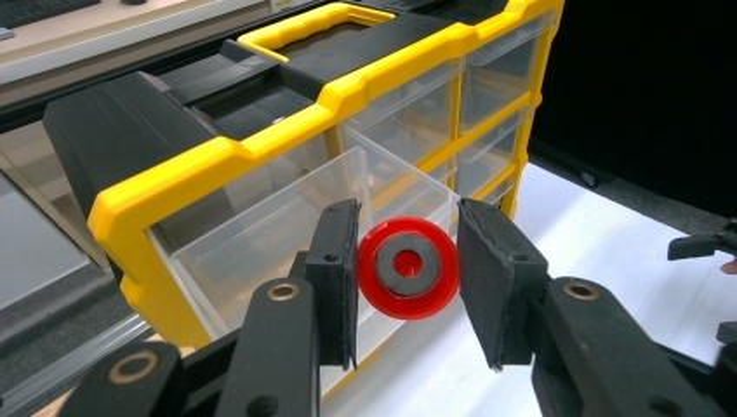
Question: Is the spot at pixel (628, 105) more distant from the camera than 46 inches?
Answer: nope

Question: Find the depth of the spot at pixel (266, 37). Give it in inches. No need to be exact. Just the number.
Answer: 12

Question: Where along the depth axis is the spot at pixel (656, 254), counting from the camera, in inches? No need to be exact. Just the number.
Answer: 19

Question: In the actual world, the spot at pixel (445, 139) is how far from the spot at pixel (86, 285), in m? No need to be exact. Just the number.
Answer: 1.51

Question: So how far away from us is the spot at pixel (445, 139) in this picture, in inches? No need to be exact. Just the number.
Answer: 13

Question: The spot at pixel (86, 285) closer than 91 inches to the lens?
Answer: yep

